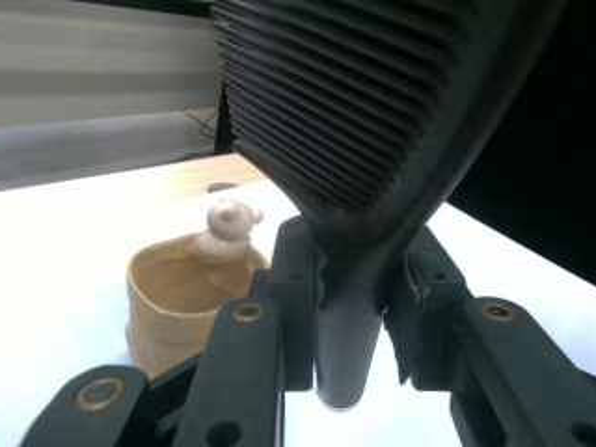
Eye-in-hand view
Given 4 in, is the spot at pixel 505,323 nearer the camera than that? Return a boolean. true
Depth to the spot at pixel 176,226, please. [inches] I'd say 14.6 in.
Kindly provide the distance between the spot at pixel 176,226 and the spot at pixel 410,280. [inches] Close to 12.5 in.
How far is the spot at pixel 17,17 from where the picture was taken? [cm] 113.8 cm.
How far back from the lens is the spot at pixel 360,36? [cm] That's 6.0 cm.
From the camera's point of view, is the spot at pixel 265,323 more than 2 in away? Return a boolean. true
